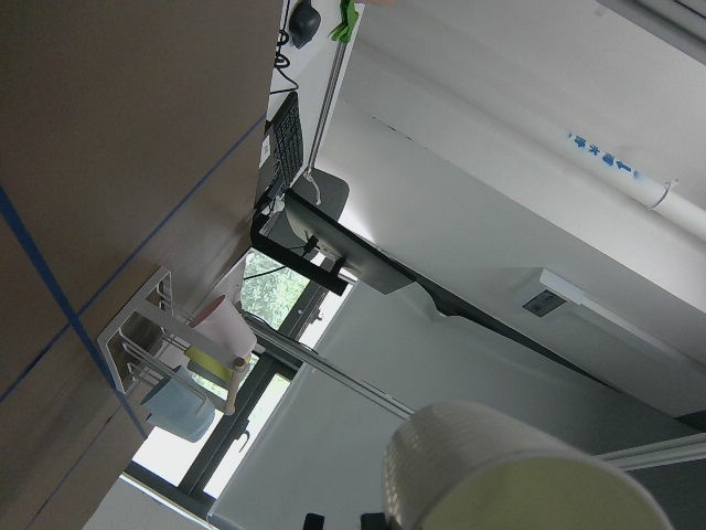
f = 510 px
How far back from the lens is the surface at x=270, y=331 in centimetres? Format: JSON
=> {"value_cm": 141.0}
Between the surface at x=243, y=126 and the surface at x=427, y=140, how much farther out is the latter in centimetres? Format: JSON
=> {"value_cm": 164.9}
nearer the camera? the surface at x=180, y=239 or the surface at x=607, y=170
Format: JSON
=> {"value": "surface at x=180, y=239"}
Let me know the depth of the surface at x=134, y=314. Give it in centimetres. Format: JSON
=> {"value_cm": 69.3}
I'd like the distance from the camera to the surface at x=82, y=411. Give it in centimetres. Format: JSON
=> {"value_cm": 73.8}
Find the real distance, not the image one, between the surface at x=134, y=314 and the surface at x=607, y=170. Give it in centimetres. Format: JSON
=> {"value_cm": 228.8}
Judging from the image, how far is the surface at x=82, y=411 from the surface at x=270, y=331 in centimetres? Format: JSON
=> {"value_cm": 69.3}
